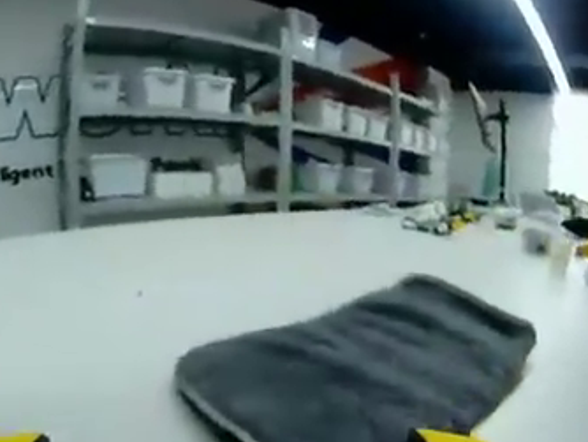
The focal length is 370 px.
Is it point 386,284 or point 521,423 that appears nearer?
point 521,423

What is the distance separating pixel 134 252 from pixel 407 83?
5.238 meters

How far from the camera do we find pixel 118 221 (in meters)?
2.623

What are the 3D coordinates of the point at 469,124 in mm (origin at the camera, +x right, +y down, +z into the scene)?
(2966, -1669, 5694)

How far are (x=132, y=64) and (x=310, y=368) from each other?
2.917 m

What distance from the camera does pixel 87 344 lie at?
0.317 m

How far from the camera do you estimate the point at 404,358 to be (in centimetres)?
28.9

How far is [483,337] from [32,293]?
0.573 metres

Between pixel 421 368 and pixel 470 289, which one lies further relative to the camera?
pixel 470 289

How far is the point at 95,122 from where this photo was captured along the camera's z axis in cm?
244.0

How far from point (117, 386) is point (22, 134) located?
2615 millimetres

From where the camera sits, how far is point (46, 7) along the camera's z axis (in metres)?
2.041

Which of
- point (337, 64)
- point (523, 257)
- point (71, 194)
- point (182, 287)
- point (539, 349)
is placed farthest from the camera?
point (337, 64)

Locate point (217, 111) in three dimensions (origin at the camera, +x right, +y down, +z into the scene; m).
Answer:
(-0.488, -0.743, 2.427)

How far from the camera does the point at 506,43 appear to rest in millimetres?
3920

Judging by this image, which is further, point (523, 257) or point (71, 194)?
point (71, 194)

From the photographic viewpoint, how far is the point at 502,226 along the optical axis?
61.04 inches

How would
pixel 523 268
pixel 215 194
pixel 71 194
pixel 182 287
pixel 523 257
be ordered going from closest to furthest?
pixel 182 287 < pixel 523 268 < pixel 523 257 < pixel 71 194 < pixel 215 194

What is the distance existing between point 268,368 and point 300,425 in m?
0.066

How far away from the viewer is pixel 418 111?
4787 mm

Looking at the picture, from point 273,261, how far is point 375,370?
437 mm

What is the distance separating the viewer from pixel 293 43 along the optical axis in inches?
113.87

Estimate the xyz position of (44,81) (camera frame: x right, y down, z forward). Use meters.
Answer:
(-1.703, -1.080, 2.141)
